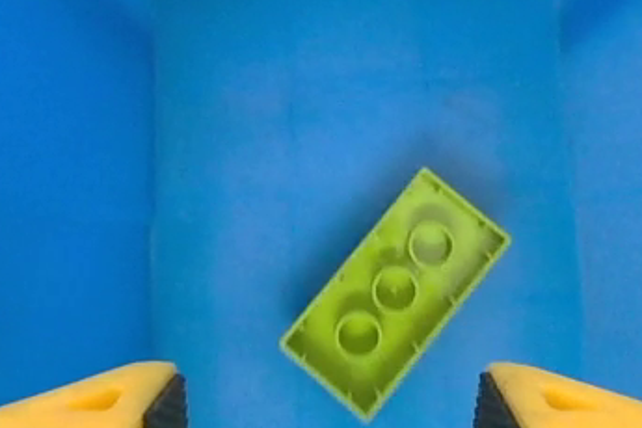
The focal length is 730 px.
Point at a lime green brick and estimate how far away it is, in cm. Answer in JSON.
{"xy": [427, 254], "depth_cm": 20.3}
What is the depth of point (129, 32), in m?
0.204
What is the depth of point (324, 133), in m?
0.220
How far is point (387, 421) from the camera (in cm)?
20.8
